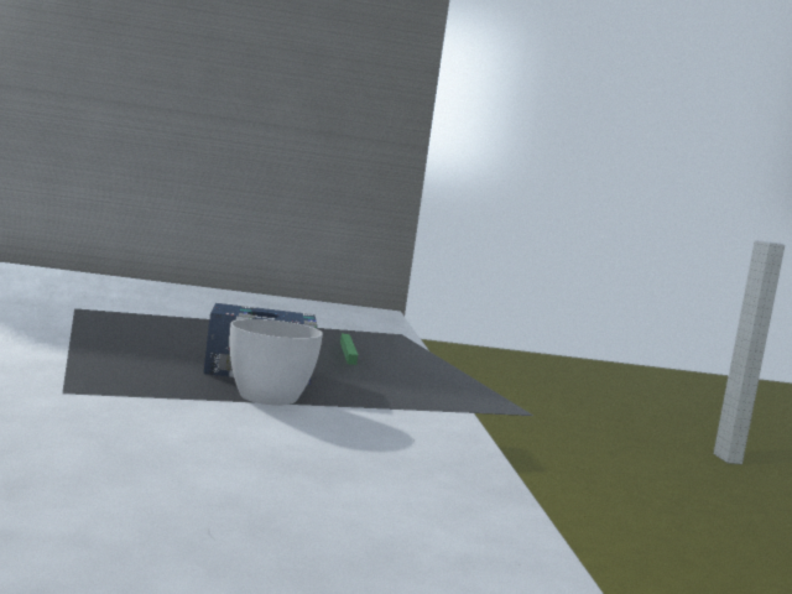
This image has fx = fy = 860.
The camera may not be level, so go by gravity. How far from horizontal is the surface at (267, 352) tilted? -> 85°
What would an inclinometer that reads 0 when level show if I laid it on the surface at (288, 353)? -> 85°
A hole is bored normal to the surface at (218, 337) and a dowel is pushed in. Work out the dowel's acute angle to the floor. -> 0°
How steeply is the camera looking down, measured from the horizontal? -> 7°
